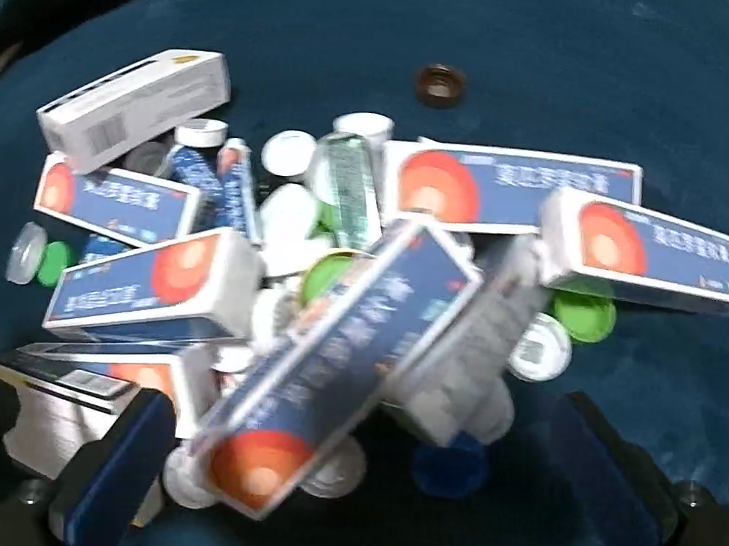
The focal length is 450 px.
| measured distance the green cap located at x=583, y=314 to the long blue ointment box located at x=271, y=433 (cm) | 14.8 |
| the long blue ointment box located at x=271, y=433 width (real) (cm) | 4.3 |
